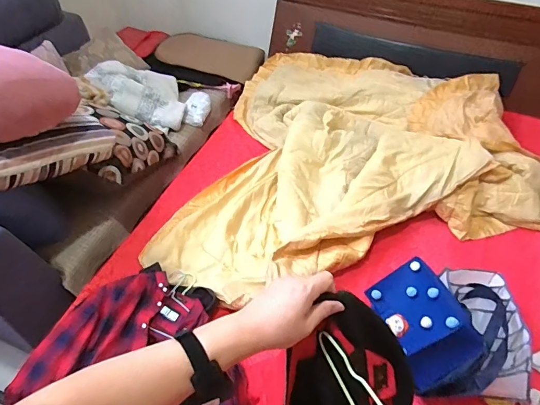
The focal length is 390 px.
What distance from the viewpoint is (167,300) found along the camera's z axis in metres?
1.19

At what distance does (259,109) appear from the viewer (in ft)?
6.44

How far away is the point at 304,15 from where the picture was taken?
230.2cm

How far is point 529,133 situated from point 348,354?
5.991ft

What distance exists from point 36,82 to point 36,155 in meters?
0.21

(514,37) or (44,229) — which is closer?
(44,229)

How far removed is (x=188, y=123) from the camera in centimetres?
201.9

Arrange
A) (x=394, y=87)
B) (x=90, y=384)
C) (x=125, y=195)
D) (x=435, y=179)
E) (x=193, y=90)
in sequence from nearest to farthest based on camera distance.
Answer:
(x=90, y=384), (x=435, y=179), (x=125, y=195), (x=394, y=87), (x=193, y=90)

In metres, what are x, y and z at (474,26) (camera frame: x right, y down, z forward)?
(1.157, -1.000, 2.259)

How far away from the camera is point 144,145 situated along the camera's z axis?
156.7cm

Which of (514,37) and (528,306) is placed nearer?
(528,306)

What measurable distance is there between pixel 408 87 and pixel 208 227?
1.30 metres

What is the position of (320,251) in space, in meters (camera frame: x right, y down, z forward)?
(0.169, 0.168, 1.330)

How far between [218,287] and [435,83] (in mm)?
1529

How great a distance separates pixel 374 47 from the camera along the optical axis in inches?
96.95

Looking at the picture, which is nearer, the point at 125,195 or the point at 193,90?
the point at 125,195

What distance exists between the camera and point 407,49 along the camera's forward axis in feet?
7.97

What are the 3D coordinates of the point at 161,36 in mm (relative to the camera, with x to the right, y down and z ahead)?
(-749, -1142, 2620)

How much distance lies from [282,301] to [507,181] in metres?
1.41

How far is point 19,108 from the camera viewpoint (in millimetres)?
1033

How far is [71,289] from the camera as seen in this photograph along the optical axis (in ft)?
4.63

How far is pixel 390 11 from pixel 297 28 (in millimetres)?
555

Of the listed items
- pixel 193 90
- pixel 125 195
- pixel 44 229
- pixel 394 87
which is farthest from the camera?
pixel 193 90
